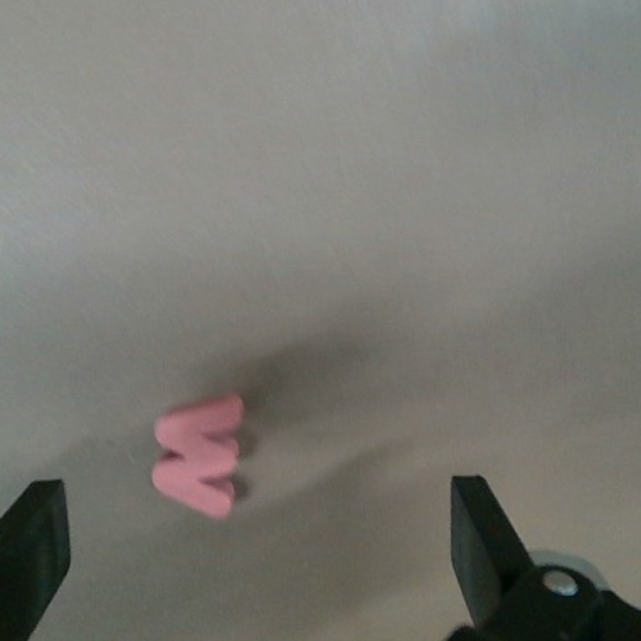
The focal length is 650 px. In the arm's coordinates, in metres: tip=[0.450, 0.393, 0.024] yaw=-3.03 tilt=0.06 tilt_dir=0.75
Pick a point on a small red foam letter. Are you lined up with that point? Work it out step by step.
Small red foam letter: at (202, 458)
Where the gripper would land: (271, 434)
Gap right in the image ≈ -0.019 m
Gap up in the image ≈ -0.004 m
Image right, in the arm's axes = (cos(yaw), sin(yaw)) = (cos(-3.03), sin(-3.03)) = (-0.994, -0.111)
Image up, in the arm's axes = (-sin(yaw), cos(yaw)) = (0.111, -0.994)
Move = gap right * image right + gap up * image up = -0.019 * (-0.994, -0.111) + (-0.004) * (0.111, -0.994) = (0.018, 0.006) m
New position = tip + move = (0.450, 0.393) + (0.018, 0.006) = (0.468, 0.399) m
Distance to move = sqrt(0.018^2 + 0.006^2) = 0.019 m
Lined up (within 0.02 m)? 0.019 < 0.02, so yes
